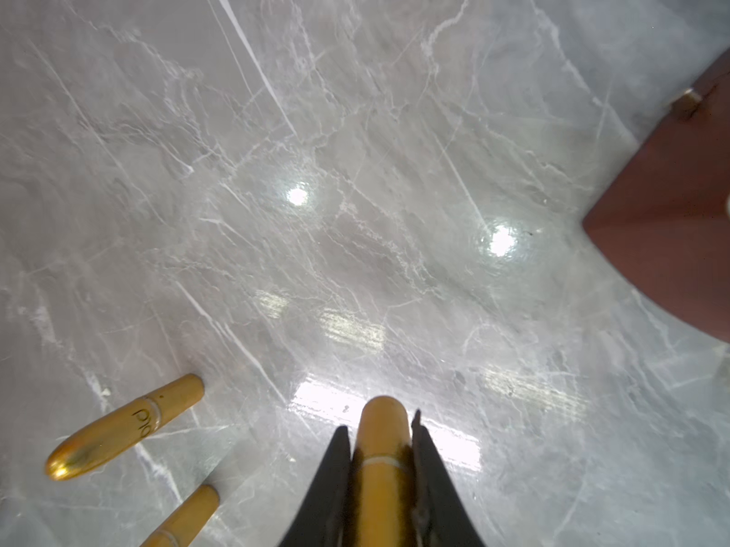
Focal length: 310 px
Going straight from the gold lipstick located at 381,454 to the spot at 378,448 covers 0.002 metres.
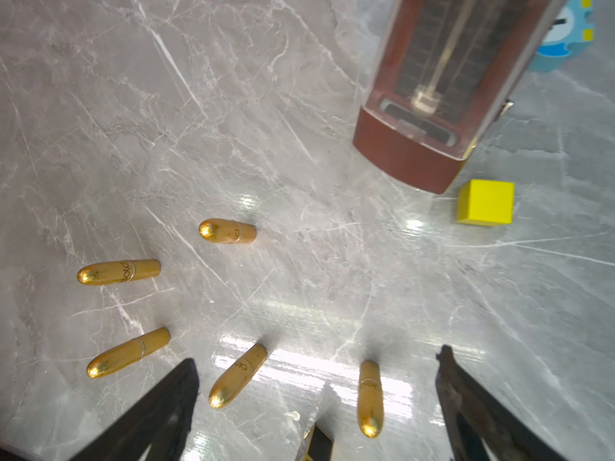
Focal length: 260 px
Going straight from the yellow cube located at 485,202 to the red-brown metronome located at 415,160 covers 0.061 metres.
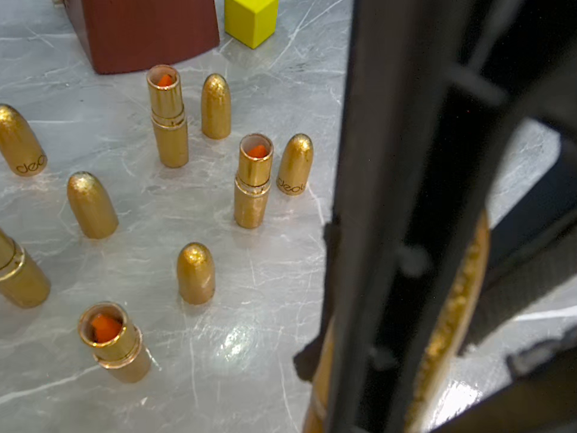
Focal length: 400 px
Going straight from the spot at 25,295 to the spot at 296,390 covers 0.136 metres.
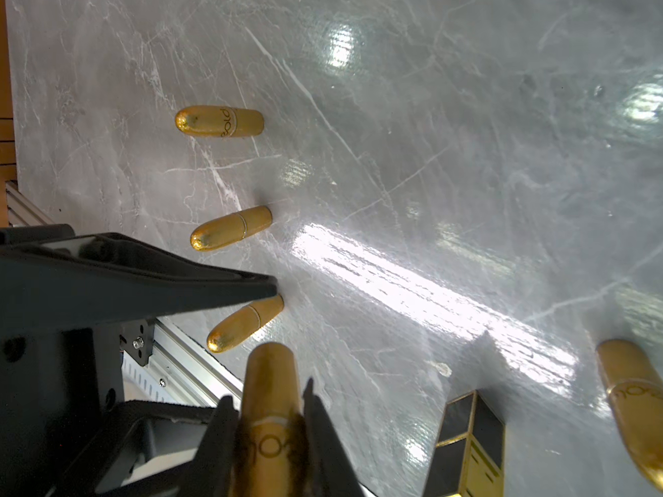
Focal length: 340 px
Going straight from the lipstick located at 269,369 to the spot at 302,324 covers 0.170 metres.
